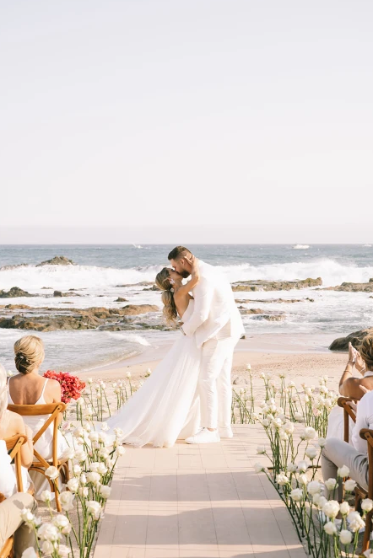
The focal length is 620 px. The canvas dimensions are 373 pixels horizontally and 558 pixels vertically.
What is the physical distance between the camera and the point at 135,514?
4685mm

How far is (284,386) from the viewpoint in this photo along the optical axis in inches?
410

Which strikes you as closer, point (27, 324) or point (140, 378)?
point (140, 378)

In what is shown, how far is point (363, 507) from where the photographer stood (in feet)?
9.66

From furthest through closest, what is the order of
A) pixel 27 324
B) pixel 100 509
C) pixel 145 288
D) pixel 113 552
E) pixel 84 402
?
pixel 145 288 → pixel 27 324 → pixel 84 402 → pixel 113 552 → pixel 100 509

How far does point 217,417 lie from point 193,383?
0.48 metres

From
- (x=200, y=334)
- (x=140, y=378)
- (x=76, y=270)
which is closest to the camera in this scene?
(x=200, y=334)

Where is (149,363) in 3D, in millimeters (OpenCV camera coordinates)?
(-820, 1895, 13751)

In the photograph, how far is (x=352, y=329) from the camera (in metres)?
20.9

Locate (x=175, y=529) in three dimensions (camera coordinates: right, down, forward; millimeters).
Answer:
(-81, 1789, 4392)

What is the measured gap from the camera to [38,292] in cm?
3820

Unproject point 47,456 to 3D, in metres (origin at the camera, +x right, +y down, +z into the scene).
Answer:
(-1.10, 1.41, 4.89)

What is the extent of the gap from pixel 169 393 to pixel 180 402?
6.0 inches

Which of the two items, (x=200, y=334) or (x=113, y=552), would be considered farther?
(x=200, y=334)

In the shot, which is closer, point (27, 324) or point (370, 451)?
point (370, 451)

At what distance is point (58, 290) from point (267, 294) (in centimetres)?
1370

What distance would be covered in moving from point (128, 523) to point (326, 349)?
12.8 meters

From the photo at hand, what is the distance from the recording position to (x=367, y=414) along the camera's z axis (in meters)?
3.94

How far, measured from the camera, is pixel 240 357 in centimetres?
1478

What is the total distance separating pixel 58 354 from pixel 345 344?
298 inches

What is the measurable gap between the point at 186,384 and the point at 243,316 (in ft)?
59.7

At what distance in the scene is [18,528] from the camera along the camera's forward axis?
354 centimetres

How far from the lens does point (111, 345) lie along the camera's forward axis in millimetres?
17540
